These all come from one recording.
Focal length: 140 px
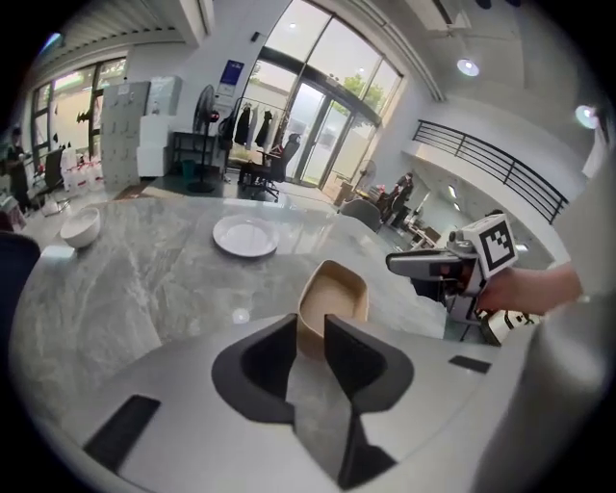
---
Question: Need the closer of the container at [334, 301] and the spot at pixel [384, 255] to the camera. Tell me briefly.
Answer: Closer: the container at [334, 301]

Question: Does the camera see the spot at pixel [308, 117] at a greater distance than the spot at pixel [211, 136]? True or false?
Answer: True.

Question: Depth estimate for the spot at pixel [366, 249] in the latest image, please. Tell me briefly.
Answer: The depth is 0.53 metres.

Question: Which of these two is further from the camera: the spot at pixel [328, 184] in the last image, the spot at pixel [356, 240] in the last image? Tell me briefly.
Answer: The spot at pixel [328, 184] in the last image.

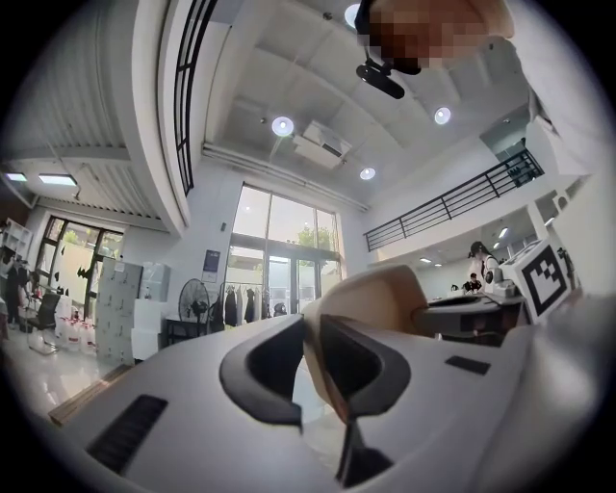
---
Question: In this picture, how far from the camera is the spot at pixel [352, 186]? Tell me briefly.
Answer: 5.80 metres, roughly.

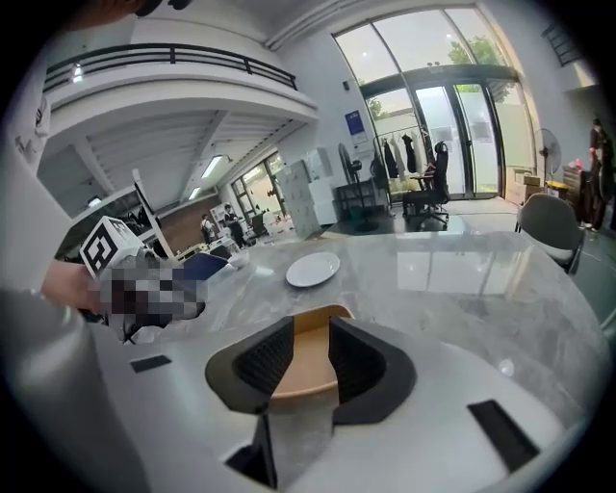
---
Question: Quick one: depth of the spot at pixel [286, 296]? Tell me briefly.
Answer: Roughly 0.35 metres from the viewpoint.

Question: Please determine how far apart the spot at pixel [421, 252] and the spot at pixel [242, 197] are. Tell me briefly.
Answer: I get 5.58 metres.

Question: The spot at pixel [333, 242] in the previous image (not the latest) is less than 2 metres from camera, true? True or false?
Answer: False.

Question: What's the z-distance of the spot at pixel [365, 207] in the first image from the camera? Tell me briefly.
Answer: Its depth is about 1.25 metres.

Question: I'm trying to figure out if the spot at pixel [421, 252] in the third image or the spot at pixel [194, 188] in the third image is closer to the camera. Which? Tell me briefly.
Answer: The spot at pixel [421, 252] in the third image, by the look of it.

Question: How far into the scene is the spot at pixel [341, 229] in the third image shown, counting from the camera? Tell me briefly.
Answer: The depth is 2.68 metres.

